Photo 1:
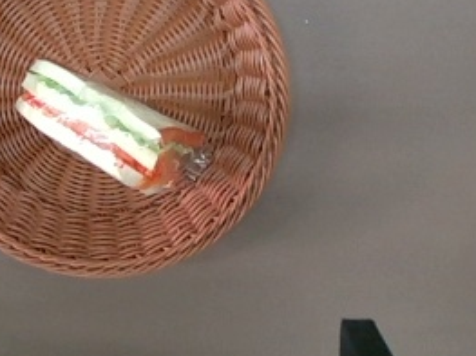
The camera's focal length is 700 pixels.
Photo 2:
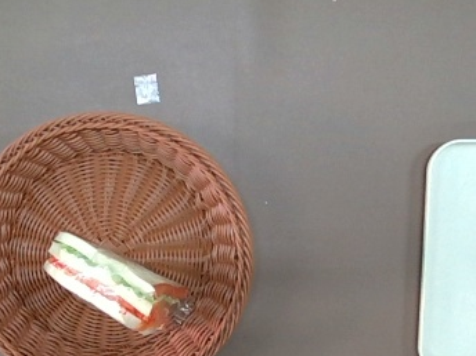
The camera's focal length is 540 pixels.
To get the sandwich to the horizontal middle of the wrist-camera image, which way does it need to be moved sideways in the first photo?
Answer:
right
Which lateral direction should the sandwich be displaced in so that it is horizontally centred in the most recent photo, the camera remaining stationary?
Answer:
right
